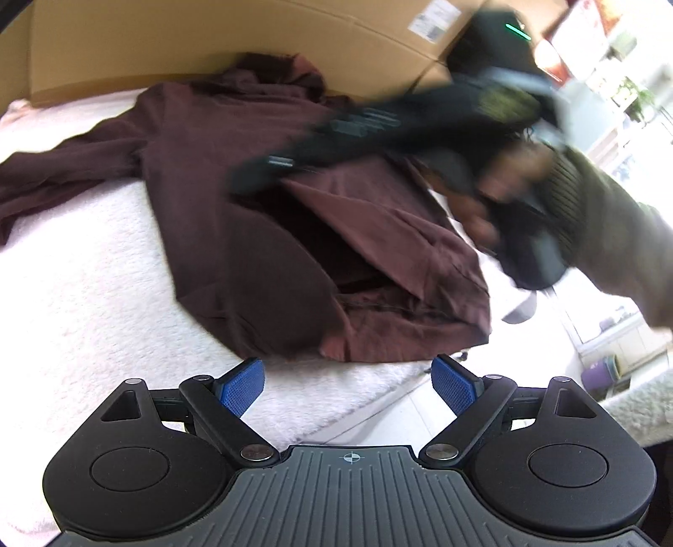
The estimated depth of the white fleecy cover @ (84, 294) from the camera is 17 centimeters.
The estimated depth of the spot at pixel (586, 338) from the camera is 202 centimeters.
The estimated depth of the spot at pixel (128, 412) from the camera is 7 centimeters.
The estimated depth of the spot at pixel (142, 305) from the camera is 20 centimeters.
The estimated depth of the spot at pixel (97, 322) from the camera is 17 centimeters.
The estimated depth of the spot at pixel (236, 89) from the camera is 34 centimeters.
